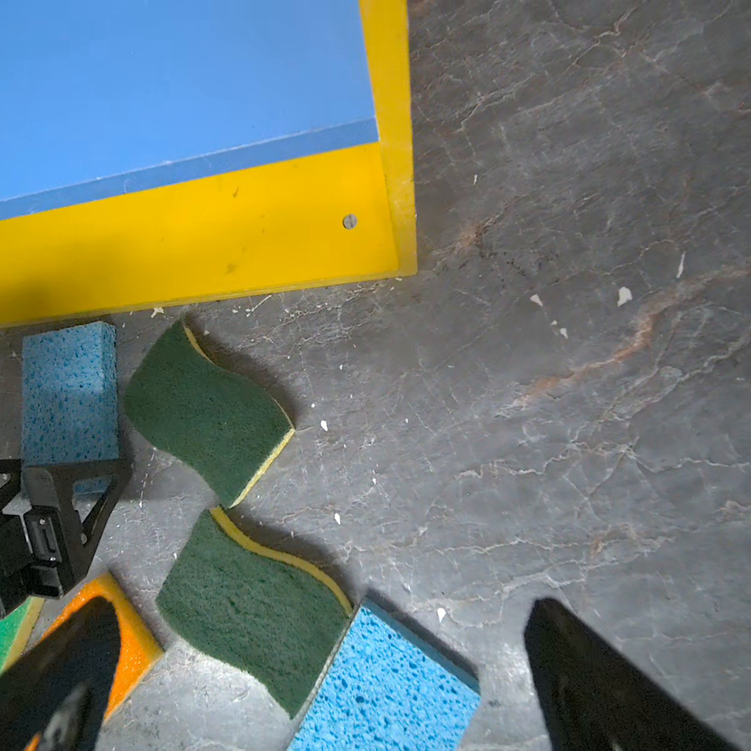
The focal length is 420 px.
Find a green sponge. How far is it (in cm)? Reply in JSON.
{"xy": [197, 408], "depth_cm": 27.8}
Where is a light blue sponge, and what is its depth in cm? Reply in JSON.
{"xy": [397, 697], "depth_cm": 23.6}
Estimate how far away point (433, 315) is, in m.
0.274
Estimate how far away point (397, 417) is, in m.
0.271
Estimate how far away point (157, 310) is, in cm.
32.6
